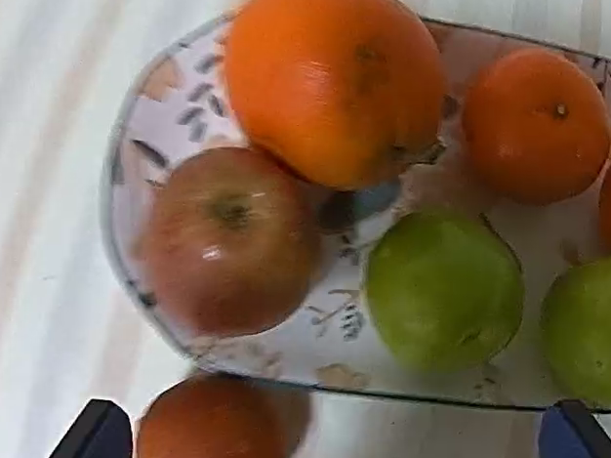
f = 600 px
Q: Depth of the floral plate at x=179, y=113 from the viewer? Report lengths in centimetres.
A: Roughly 24.0 centimetres.
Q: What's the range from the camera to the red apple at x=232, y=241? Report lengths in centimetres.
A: Roughly 17.9 centimetres.
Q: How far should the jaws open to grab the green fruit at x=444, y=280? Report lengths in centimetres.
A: Roughly 5.5 centimetres.
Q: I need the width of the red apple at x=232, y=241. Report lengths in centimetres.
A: Roughly 5.8 centimetres.
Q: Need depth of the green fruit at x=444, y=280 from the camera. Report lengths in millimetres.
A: Roughly 194 millimetres.
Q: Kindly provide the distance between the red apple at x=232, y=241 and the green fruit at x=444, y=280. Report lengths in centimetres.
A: Roughly 7.0 centimetres.
